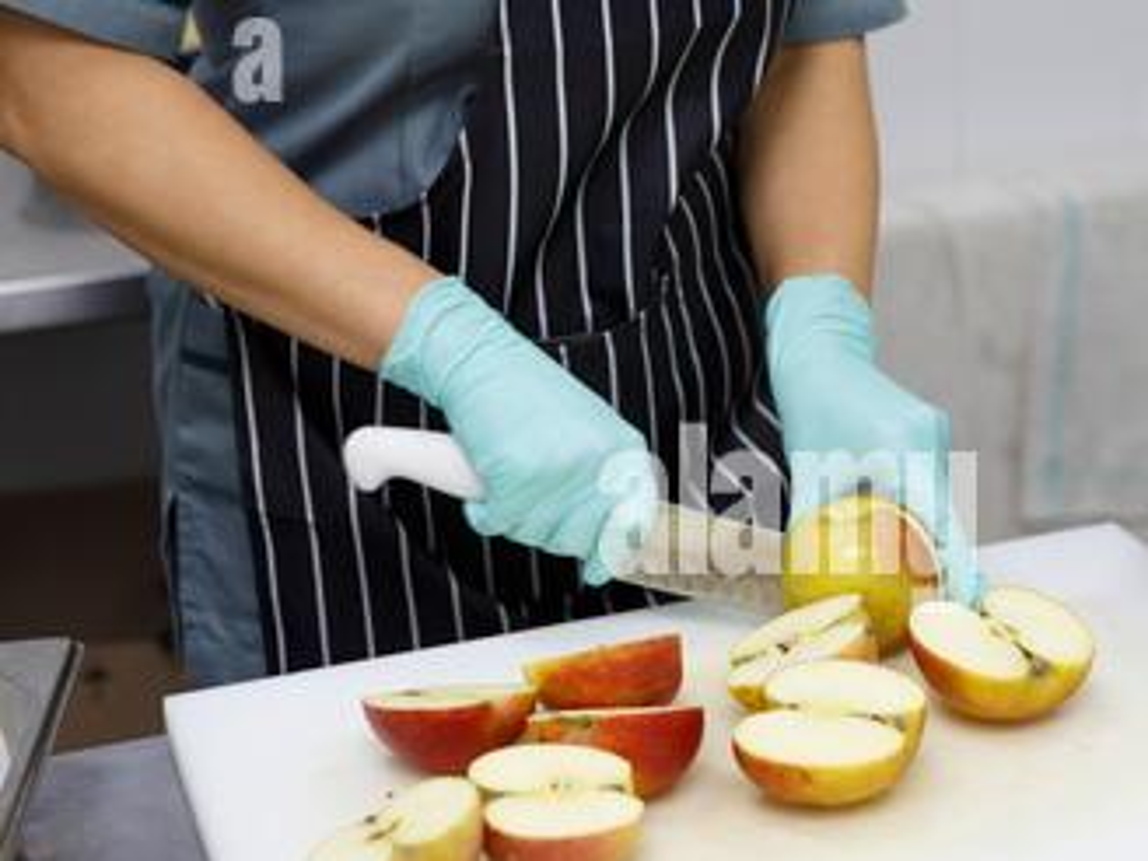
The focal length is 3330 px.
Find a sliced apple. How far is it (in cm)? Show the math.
Position in the image: (1002, 652)
Opposite edges: (915, 649), (1090, 659)
Size in pixels = sqrt((1090 - 915)^2 + (659 - 649)^2) = 175 px
Real size: about 7.1 cm
Distance = focal length * real size / size in pixels = 3330 * 7.1 / 175 = 135.1 cm
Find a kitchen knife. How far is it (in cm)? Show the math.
Position in the image: (659, 558)
Opposite edges: (344, 442), (778, 582)
Size in pixels = sqrt((778 - 344)^2 + (582 - 442)^2) = 456 px
Real size: about 19.7 cm
Distance = focal length * real size / size in pixels = 3330 * 19.7 / 456 = 143.9 cm
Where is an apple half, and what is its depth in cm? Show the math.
Position in the image: (831, 733)
Opposite edges: (740, 761), (922, 705)
Size in pixels = sqrt((922 - 740)^2 + (761 - 705)^2) = 190 px
Real size: about 7.4 cm
Distance = focal length * real size / size in pixels = 3330 * 7.4 / 190 = 129.7 cm
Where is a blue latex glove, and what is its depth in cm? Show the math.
Position in the image: (859, 418)
Opposite edges: (778, 288), (974, 600)
Size in pixels = sqrt((974 - 778)^2 + (600 - 288)^2) = 368 px
Real size: about 16.9 cm
Distance = focal length * real size / size in pixels = 3330 * 16.9 / 368 = 152.9 cm
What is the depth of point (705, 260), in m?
1.66
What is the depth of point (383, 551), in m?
1.59
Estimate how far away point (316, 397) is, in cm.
159.0
